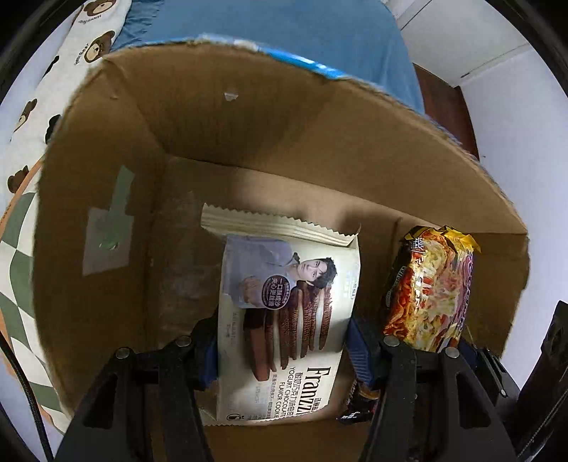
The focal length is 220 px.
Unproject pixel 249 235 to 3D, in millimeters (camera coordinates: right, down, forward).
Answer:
(-15, -2, 89)

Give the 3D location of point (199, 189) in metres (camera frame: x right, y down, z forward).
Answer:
(-0.059, -0.035, 0.139)

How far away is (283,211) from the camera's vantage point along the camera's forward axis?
15.6cm

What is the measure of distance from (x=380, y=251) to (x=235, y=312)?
14.3cm

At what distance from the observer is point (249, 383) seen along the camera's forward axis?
85 mm

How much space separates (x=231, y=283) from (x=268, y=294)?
0.016 m

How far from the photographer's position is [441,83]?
1145 millimetres

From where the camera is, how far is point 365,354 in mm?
77

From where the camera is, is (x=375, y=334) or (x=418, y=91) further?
(x=418, y=91)

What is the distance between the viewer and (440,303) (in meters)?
0.116

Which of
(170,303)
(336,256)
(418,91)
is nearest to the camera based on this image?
(336,256)

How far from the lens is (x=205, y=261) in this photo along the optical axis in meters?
0.143

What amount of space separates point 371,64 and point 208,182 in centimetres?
72.7

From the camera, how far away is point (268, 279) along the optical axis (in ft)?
0.286

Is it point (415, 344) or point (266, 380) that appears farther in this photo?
point (415, 344)

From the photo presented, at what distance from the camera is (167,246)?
135mm

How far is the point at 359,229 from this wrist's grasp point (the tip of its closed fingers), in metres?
0.082

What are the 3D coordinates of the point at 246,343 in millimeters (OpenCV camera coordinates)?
(-16, 43, 84)

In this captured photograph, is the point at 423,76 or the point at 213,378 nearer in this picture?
the point at 213,378

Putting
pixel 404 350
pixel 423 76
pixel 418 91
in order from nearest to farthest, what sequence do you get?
pixel 404 350 < pixel 418 91 < pixel 423 76

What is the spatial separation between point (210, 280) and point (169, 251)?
3.5cm

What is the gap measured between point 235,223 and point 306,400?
0.321 feet

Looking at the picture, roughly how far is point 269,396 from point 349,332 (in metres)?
0.051

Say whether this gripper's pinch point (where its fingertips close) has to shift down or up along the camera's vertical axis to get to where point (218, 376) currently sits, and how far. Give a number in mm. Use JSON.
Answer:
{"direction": "down", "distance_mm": 26}

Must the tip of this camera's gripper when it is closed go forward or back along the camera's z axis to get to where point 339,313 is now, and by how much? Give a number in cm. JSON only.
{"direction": "back", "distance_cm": 3.6}

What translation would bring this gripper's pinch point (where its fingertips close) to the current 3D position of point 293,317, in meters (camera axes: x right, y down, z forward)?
(0.004, -0.002, -0.041)

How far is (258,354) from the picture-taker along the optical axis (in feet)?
0.281
